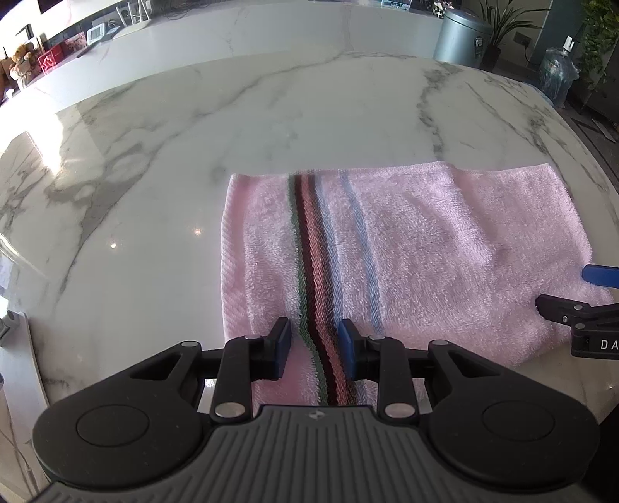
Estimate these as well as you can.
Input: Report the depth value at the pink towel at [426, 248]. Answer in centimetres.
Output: About 18.8 cm.
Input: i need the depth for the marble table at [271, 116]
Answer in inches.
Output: About 11.0 in.
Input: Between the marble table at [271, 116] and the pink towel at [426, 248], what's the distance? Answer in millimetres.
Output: About 210 mm.
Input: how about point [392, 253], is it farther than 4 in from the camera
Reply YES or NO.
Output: YES.
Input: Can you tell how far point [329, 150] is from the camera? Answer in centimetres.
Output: About 25.4 cm.
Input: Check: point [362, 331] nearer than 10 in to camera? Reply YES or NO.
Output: YES.
